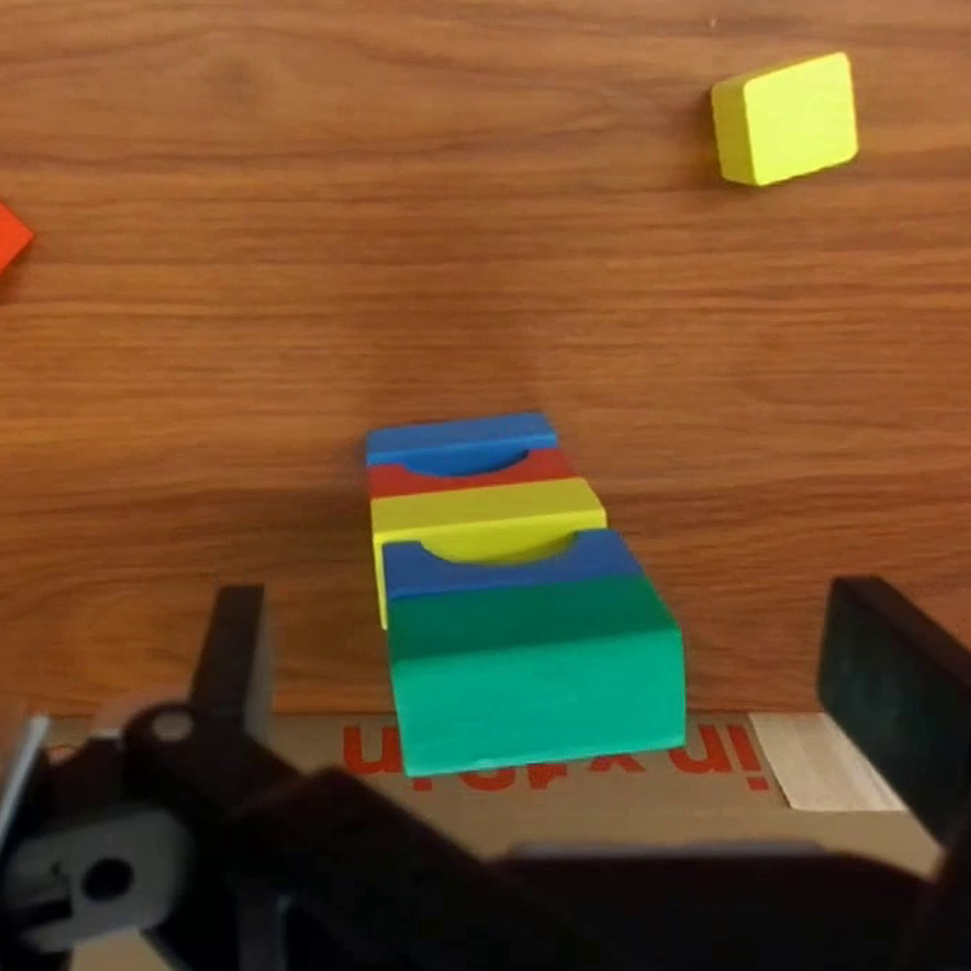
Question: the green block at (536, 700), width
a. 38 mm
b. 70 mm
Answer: a. 38 mm

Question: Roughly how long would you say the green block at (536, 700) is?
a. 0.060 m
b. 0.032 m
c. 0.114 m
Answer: a. 0.060 m

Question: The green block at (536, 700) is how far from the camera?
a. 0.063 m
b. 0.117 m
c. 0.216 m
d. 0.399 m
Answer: c. 0.216 m

